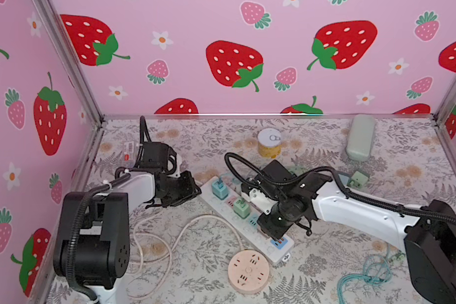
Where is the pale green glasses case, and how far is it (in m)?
(361, 133), 1.162 m
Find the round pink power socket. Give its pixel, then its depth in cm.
(249, 271), 87.3 cm
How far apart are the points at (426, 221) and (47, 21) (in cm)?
101.2
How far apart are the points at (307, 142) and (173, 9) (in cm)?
56.8
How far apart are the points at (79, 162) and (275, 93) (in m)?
0.679
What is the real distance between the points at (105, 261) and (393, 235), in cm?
42.0
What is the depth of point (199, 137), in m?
1.192
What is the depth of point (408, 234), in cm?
49.7
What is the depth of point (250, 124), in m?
1.228
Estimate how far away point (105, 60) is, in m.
1.105
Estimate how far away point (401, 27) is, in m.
1.035
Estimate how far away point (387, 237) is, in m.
0.548
